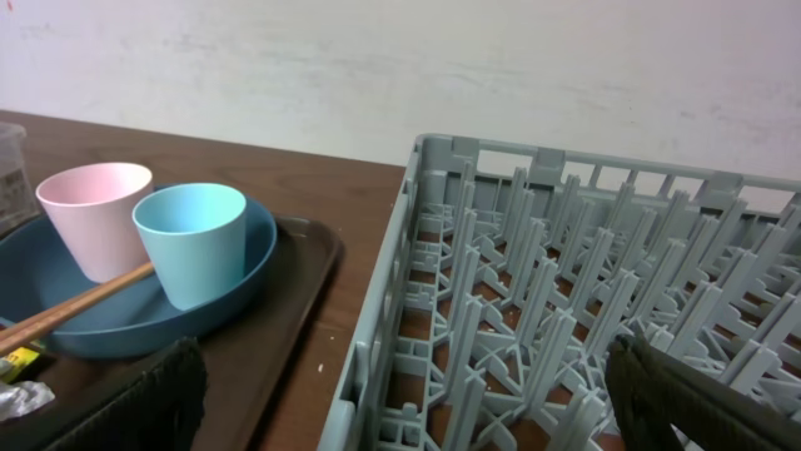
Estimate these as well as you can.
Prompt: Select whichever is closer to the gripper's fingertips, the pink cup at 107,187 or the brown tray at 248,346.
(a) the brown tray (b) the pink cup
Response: (a) the brown tray

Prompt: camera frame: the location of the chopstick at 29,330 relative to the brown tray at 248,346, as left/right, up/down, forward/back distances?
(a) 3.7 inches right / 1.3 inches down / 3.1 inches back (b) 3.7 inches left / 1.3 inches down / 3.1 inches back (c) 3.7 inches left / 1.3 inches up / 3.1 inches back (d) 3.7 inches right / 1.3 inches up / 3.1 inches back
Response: (c) 3.7 inches left / 1.3 inches up / 3.1 inches back

